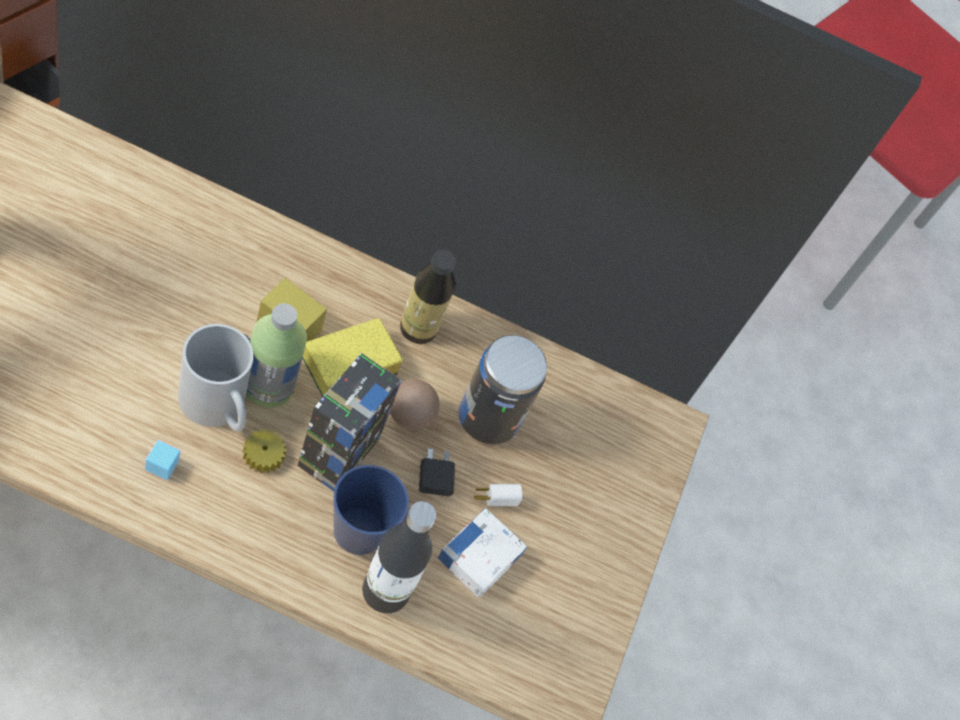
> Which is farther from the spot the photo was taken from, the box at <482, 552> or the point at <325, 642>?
The point at <325, 642> is further away.
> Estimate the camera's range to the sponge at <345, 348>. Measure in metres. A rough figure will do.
The sponge at <345, 348> sits about 1.9 m away.
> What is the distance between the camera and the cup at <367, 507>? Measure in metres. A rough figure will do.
1.9 m.
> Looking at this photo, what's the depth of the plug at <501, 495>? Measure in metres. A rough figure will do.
1.9 m, roughly.
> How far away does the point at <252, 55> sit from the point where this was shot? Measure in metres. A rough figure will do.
2.1 m, roughly.
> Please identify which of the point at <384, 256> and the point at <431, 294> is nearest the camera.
The point at <431, 294> is the nearer one.
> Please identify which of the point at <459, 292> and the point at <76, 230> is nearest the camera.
Going with the point at <76, 230>.
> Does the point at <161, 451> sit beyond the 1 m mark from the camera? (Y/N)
Y.
